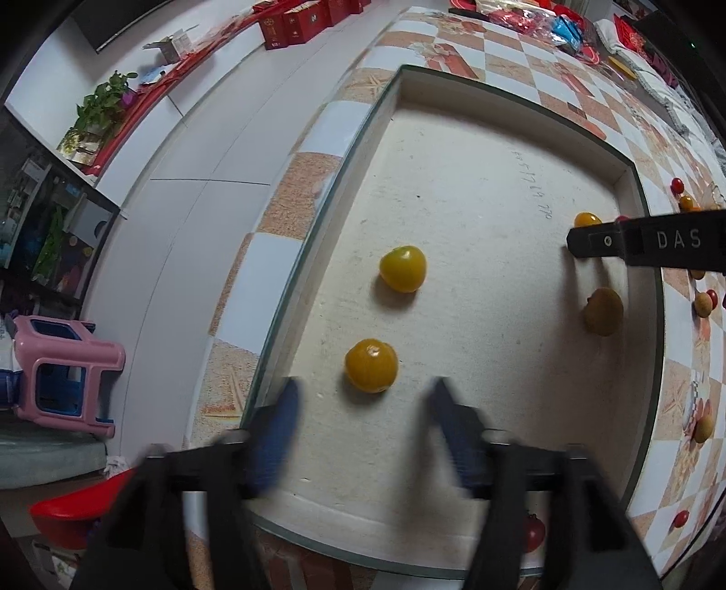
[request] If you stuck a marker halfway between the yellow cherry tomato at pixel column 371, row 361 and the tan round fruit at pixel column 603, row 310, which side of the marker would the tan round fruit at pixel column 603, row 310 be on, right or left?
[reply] right
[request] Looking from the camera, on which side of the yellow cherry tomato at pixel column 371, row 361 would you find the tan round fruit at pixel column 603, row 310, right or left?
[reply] right
